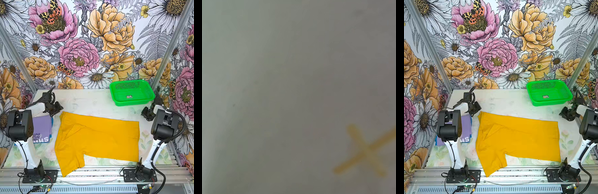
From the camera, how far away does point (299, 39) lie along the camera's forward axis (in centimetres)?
8.2

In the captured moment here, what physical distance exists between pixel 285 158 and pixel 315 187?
14mm

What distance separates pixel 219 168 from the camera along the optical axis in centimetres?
8.7

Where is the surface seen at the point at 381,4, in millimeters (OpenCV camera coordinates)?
(21, -24, 81)

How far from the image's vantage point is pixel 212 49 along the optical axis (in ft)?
0.276

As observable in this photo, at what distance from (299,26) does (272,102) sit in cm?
2.5

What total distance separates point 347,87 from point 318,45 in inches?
0.62

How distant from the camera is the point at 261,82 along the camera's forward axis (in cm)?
8.4

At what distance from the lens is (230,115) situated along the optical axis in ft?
0.280

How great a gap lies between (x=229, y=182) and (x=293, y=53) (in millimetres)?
53

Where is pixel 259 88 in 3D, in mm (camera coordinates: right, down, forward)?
(-15, -3, 84)

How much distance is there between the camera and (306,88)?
0.083 meters

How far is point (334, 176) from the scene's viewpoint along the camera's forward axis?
0.276 feet

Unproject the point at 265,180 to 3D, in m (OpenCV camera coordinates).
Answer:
(-0.012, 0.030, 0.086)

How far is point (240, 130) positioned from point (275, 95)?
18 millimetres

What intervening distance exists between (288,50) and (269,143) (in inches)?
1.24

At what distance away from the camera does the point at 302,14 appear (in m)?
0.082

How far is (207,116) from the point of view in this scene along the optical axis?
0.282 ft
